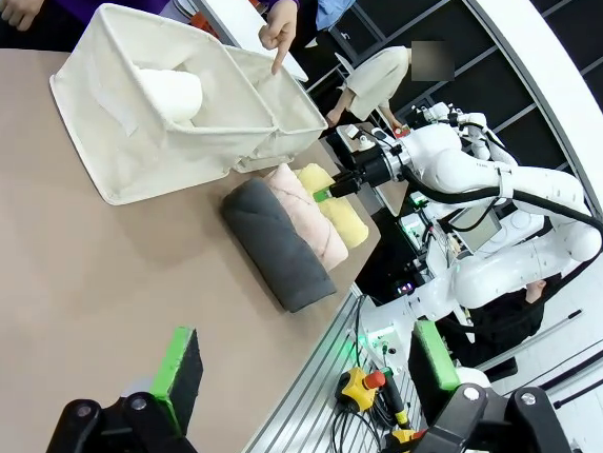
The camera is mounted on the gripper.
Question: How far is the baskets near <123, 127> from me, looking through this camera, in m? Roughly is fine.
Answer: 0.39

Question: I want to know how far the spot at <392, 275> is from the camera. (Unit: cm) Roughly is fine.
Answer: 220

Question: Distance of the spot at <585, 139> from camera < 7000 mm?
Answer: yes

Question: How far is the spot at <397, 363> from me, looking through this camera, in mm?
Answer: 1039

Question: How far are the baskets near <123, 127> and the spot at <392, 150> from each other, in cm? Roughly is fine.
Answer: 56

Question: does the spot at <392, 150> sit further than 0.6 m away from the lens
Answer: yes

